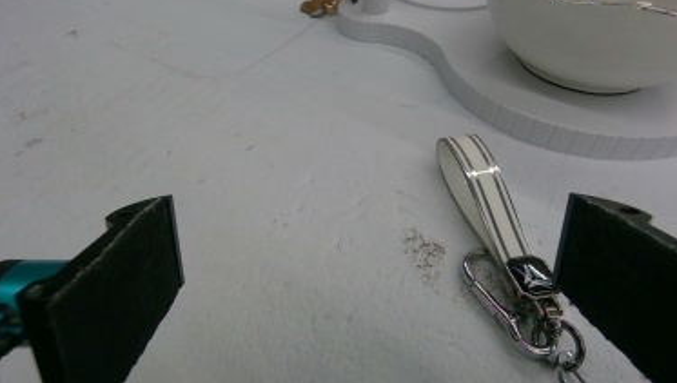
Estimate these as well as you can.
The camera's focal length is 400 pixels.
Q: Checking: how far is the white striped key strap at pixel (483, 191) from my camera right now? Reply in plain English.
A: It's 16.9 centimetres away.
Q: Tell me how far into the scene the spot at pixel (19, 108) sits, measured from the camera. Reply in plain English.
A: About 24.2 centimetres from the camera.
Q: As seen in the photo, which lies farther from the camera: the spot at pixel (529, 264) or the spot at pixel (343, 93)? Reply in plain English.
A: the spot at pixel (343, 93)
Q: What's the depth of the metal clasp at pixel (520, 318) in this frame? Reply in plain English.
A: Roughly 14.3 centimetres from the viewpoint.
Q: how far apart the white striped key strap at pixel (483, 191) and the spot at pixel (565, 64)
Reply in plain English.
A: My estimate is 9.1 centimetres.
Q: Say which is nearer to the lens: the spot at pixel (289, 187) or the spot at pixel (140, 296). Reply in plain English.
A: The spot at pixel (140, 296) is closest.
